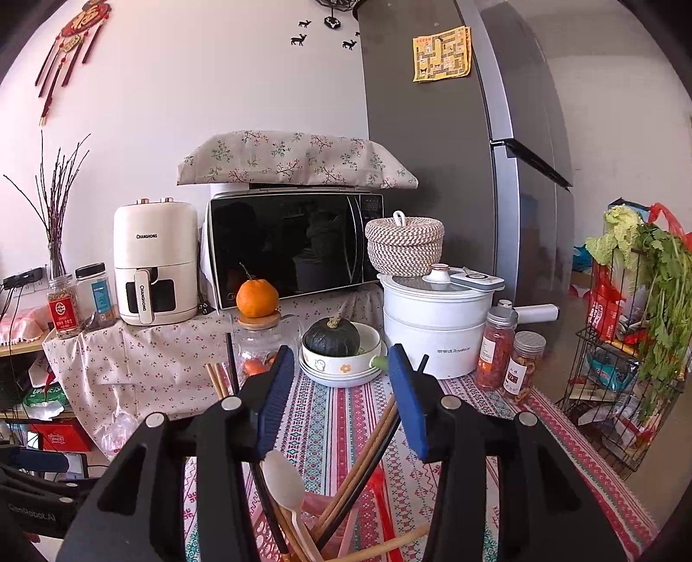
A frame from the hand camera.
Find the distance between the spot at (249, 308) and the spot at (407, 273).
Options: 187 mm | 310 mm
310 mm
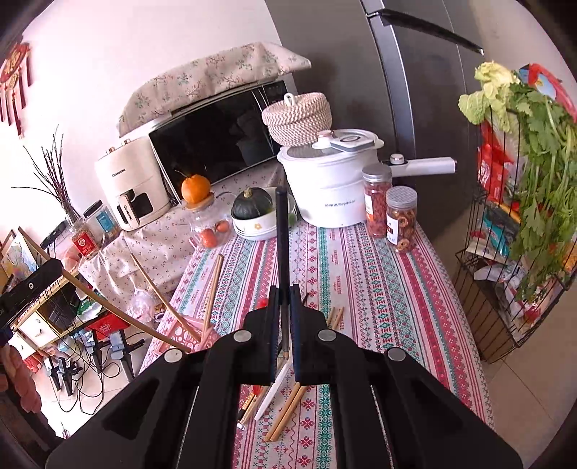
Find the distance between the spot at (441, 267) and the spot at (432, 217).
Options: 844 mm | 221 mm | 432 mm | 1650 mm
432 mm
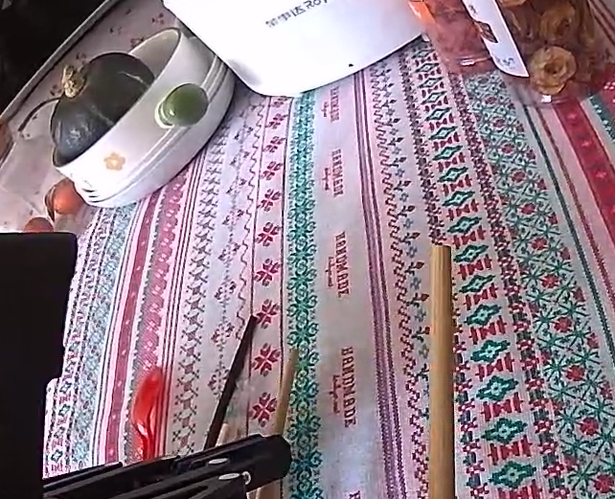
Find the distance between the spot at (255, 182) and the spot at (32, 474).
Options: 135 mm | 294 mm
294 mm
